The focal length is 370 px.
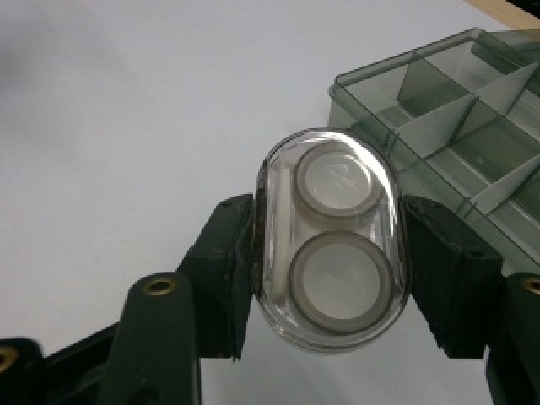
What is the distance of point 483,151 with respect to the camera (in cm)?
20.5

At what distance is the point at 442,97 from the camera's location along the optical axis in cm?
21.2

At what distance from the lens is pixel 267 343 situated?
0.507 feet

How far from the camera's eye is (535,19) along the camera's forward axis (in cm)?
37.8

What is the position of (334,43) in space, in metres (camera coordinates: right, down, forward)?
(0.053, -0.130, 0.295)

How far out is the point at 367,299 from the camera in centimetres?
7.2

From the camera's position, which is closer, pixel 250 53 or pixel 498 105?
pixel 498 105

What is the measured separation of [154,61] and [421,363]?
0.831 ft

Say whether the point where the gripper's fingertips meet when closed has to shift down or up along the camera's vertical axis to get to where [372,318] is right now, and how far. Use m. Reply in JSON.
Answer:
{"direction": "down", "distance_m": 0.016}

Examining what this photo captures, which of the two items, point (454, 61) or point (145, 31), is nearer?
point (454, 61)

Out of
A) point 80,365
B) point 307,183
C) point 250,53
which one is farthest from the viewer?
point 250,53

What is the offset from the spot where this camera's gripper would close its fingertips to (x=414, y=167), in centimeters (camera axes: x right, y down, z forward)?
(5.0, -2.3, 5.6)

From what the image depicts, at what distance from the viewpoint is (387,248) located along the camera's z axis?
0.079 m

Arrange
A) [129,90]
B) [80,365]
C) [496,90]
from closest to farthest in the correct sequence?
[80,365] < [496,90] < [129,90]

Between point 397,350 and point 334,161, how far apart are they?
10.6cm

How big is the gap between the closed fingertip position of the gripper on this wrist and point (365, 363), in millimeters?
76

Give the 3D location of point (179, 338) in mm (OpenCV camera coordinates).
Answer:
(-13, 20, 55)

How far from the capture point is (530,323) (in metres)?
0.054

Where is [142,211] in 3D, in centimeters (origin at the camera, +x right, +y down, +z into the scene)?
(-6.4, 0.5, 19.2)

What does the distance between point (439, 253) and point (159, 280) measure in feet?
0.179

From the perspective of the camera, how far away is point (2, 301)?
6.44 inches

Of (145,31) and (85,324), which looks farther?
(145,31)

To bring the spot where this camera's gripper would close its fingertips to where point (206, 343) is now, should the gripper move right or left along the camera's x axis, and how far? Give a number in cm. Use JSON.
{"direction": "left", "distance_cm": 3.0}

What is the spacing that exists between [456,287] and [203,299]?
48 millimetres

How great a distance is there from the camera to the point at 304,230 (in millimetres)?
81

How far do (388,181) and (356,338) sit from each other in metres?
0.037

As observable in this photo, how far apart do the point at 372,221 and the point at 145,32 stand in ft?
0.907
